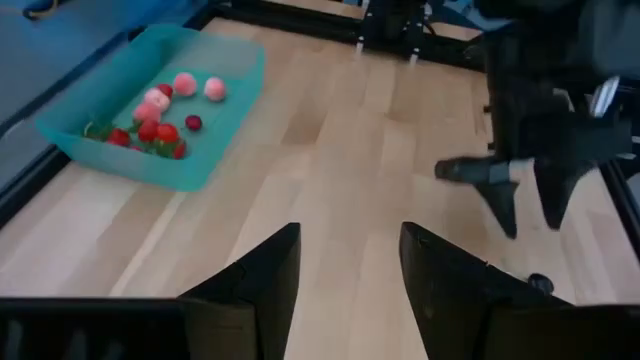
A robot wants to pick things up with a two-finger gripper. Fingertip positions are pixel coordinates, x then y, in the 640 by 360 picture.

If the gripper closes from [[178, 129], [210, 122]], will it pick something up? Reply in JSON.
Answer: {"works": true}

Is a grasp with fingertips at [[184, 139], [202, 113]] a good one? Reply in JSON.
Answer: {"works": true}

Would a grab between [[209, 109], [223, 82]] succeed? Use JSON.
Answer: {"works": true}

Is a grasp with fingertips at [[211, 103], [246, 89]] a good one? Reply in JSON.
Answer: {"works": false, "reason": "slips"}

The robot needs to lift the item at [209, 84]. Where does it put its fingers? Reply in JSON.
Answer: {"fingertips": [[198, 97], [233, 93]]}

